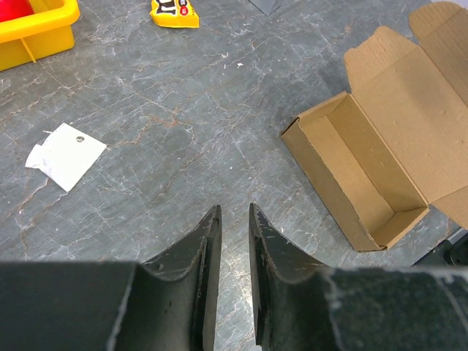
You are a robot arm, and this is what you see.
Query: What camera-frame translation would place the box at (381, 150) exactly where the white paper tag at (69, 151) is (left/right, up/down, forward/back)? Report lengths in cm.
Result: 36.4 to the left; 0.8 down; 7.8 back
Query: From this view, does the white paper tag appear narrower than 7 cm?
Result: yes
